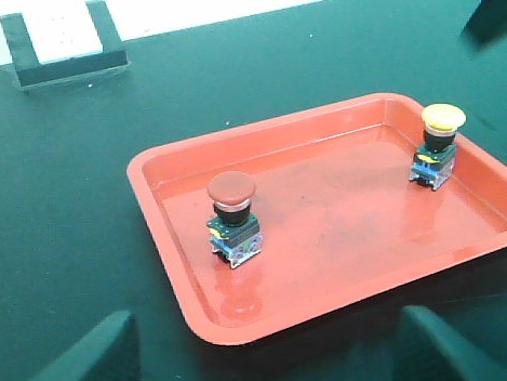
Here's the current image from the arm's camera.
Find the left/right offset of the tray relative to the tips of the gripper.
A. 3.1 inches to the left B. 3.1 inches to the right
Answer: B.
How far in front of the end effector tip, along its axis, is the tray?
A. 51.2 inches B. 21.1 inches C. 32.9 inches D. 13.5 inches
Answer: D.
